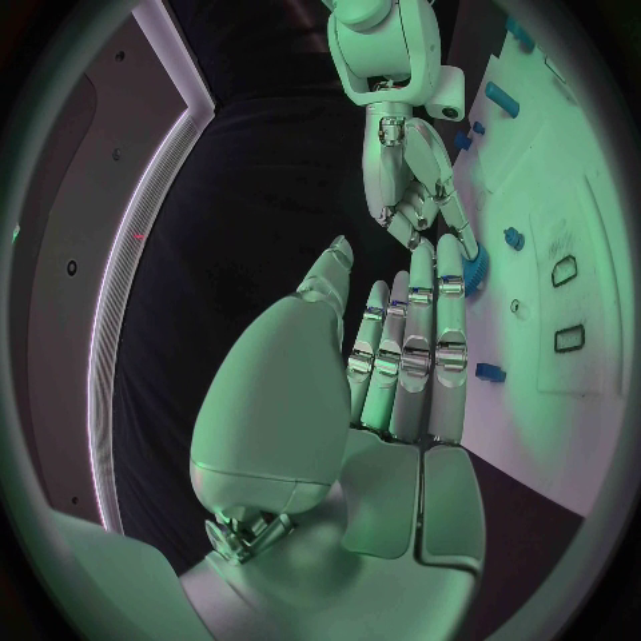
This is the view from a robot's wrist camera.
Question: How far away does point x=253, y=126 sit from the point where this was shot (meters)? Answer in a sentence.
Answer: I'd say 0.79 m.

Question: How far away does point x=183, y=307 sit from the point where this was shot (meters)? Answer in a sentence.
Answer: I'd say 0.67 m.

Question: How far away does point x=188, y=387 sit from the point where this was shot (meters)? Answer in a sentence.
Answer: I'd say 0.62 m.

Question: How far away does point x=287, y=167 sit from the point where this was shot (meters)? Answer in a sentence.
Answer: I'd say 0.70 m.

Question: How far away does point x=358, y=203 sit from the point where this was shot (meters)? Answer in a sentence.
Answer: I'd say 0.65 m.

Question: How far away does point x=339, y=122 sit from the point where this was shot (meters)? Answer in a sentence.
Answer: I'd say 0.72 m.

